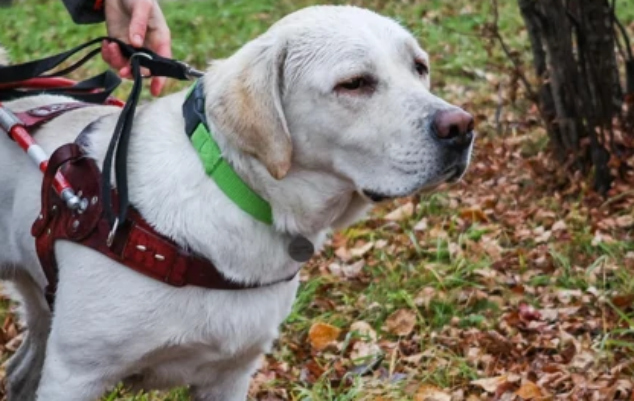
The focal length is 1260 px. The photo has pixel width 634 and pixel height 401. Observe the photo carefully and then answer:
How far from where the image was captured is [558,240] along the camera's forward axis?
18.4 feet

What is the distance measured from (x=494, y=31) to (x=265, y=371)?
2.50 m

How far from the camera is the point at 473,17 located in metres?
11.3

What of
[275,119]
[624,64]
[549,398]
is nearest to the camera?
[275,119]

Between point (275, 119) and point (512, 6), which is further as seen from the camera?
point (512, 6)

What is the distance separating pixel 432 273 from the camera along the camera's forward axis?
526 centimetres

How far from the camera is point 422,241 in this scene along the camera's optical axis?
224 inches

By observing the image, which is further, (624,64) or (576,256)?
(624,64)

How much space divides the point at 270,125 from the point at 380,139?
243 mm

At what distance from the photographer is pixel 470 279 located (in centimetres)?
531

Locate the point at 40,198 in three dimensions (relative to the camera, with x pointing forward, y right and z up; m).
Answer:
(3.14, -0.70, 0.00)

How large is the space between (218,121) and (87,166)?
0.39m

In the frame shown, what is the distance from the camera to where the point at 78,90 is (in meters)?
3.57

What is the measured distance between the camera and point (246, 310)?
2.92 m

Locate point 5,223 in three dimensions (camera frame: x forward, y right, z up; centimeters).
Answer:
(334, -84, -6)

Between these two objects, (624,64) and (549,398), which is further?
(624,64)

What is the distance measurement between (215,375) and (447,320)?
1994 mm

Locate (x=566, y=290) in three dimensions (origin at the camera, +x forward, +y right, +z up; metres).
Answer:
(5.12, 0.99, -0.36)

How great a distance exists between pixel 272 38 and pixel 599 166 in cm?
343

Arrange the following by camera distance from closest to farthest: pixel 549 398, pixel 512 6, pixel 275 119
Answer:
pixel 275 119 → pixel 549 398 → pixel 512 6

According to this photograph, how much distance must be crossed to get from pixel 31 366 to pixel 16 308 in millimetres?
1130

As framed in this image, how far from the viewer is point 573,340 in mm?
4685

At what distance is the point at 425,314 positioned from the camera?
5.05 metres
